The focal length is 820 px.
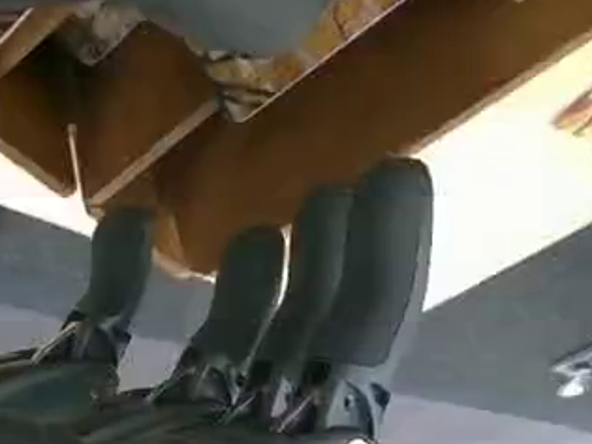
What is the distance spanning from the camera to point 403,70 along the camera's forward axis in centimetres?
17.8

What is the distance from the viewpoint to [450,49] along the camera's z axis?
17.2cm

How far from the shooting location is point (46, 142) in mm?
193

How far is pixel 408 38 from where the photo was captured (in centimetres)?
17.9

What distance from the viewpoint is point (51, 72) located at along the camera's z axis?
202mm

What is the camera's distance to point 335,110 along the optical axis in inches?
7.45

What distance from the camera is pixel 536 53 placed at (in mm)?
158

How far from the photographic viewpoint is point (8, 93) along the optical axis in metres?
0.188
